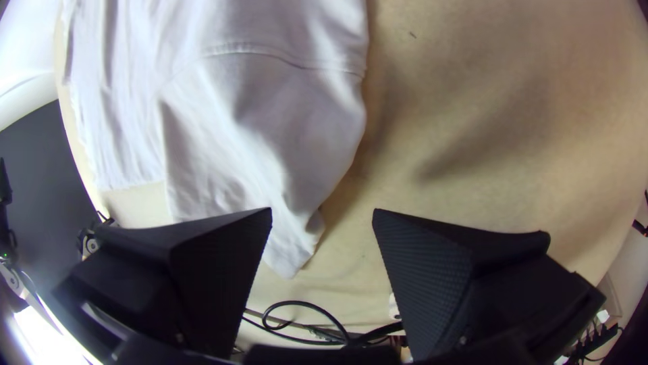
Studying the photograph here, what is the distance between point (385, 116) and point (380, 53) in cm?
3.2

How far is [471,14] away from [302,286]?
0.805 ft

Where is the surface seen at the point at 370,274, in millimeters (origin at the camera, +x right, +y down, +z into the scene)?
(38, 95, 164)

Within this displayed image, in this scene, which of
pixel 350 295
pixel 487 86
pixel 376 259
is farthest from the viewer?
pixel 350 295

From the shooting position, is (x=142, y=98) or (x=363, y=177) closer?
(x=363, y=177)

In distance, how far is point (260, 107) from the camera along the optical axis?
0.382 ft

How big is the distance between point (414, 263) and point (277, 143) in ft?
0.279

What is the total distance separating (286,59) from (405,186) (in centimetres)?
9.4

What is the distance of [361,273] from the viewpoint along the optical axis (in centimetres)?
16.6

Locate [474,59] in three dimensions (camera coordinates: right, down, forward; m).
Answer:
(0.072, -0.045, 0.086)

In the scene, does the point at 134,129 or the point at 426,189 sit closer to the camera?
the point at 426,189

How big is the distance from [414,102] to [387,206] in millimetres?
64

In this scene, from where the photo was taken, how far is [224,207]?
0.172 meters

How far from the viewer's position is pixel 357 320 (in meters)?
0.203

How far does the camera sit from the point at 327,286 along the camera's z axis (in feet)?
0.613

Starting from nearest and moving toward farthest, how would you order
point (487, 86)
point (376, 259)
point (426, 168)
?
point (487, 86) → point (426, 168) → point (376, 259)

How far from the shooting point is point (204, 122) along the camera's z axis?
0.146 meters

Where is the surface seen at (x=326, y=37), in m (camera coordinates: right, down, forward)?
(0.002, -0.056, 0.102)

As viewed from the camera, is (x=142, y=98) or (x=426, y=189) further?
(x=142, y=98)

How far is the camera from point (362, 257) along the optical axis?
0.158 m

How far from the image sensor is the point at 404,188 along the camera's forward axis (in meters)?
0.126

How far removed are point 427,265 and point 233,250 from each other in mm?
68

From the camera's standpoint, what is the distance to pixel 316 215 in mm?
144
